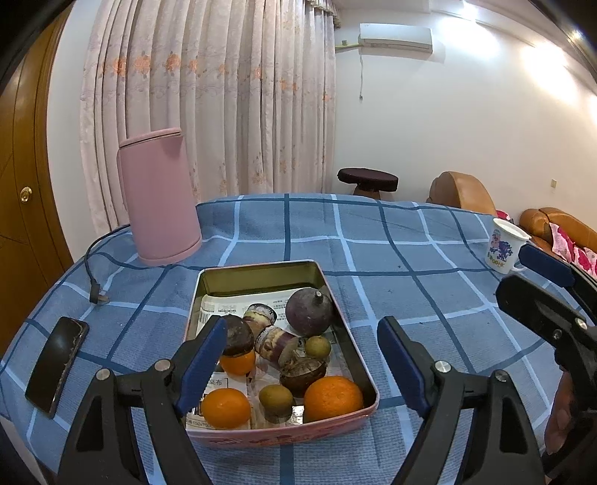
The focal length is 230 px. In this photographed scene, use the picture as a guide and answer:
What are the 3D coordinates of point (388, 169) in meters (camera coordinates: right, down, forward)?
(1.012, -1.006, 2.363)

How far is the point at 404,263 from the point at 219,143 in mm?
1161

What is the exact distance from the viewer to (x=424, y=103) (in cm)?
179.4

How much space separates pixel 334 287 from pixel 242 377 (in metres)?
0.178

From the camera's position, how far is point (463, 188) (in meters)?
1.177

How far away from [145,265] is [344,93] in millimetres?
2699

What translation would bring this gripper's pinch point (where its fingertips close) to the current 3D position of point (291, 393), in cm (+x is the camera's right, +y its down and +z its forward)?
(-0.8, 7.6, 3.3)

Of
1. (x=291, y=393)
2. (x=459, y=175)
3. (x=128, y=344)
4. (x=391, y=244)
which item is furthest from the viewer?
(x=459, y=175)

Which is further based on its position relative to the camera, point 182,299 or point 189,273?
point 189,273

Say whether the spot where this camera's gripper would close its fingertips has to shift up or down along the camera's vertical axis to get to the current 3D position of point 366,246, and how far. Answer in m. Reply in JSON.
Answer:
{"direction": "up", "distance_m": 0.054}

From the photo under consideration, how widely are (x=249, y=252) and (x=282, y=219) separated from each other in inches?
4.28

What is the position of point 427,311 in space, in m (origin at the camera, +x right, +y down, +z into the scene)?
(0.172, 0.074, 0.273)

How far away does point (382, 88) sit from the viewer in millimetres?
1911

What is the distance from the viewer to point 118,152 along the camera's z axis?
0.257 metres

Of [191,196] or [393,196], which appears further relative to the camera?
[393,196]

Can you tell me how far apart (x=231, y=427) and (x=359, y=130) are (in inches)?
108.76

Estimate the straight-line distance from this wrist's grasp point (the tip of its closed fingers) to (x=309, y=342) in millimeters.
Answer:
91

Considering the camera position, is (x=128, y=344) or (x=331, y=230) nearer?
(x=128, y=344)

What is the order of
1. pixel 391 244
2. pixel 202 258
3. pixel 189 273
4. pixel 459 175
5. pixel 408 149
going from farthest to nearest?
pixel 408 149 > pixel 459 175 > pixel 391 244 > pixel 202 258 > pixel 189 273

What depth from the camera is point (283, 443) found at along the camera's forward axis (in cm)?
13.4

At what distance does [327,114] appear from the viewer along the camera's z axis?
2.096m

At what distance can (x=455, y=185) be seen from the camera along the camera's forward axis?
3.967 ft

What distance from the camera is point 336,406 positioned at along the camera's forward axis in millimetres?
139

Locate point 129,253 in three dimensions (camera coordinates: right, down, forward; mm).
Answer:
(-342, -8, 365)

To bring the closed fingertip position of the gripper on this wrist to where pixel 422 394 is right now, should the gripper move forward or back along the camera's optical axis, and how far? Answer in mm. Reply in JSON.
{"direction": "back", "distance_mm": 70}

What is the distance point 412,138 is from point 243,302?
8.514 ft

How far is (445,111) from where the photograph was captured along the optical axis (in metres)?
1.715
